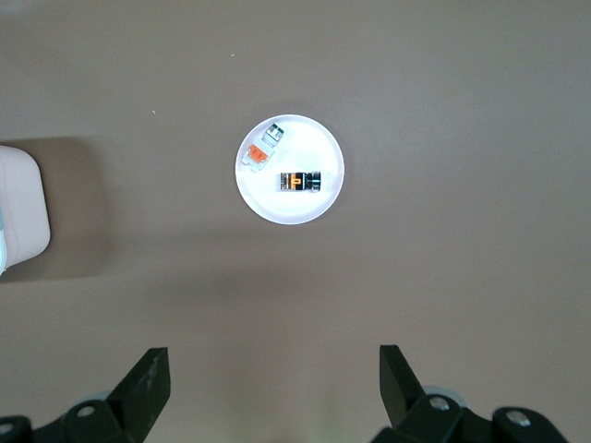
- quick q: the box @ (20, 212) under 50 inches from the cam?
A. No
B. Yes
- B.
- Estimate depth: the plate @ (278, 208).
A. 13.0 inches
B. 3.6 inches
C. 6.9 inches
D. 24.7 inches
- D.
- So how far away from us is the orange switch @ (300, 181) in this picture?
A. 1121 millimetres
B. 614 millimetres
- B.
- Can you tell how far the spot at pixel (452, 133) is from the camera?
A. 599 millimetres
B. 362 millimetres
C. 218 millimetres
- A.
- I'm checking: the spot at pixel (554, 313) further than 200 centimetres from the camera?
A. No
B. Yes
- A.
